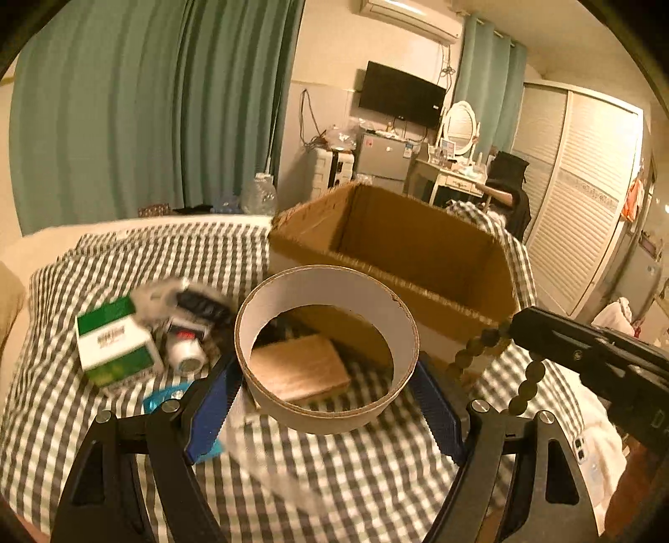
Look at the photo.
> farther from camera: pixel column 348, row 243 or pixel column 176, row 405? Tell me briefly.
My answer is pixel column 348, row 243.
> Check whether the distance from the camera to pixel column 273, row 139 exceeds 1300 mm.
Yes
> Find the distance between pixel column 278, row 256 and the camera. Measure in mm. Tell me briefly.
Pixel column 278, row 256 sits about 267 mm away.
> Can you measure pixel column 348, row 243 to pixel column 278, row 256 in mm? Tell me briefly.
Approximately 241 mm.
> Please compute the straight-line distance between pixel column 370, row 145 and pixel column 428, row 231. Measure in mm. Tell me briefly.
My estimate is 1452 mm.
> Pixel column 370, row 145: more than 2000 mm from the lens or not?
No
